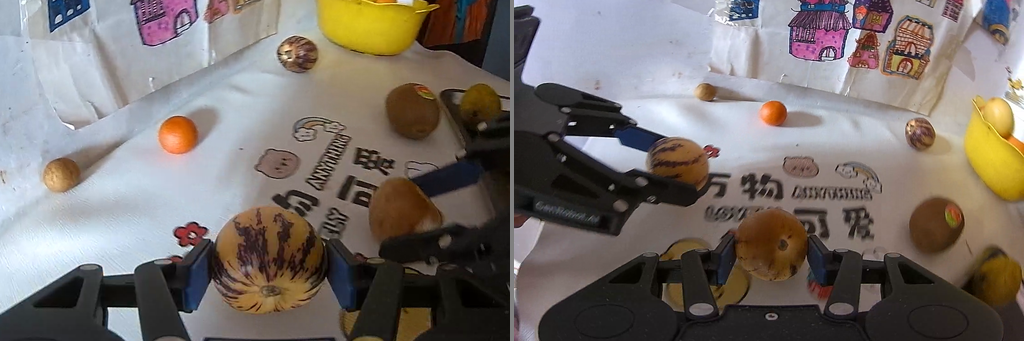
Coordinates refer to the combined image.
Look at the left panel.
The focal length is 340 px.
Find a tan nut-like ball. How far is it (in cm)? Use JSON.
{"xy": [60, 174], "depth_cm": 21.1}
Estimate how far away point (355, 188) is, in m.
0.260
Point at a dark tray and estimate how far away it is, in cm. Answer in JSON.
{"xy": [455, 117], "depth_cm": 34.8}
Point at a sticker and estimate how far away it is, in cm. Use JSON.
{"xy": [425, 92], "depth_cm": 30.4}
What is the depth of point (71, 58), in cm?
20.0
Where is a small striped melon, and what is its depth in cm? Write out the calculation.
Position in the image: (296, 54)
Endpoints: (285, 68), (311, 40)
Apparent size = √((311 - 285)² + (68 - 40)²) = 38 px
Physical size ≈ 4.9 cm
Distance from the camera = focal length · physical size / apparent size = 340 · 4.9 / 38 = 43.8 cm
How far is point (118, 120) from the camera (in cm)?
27.3
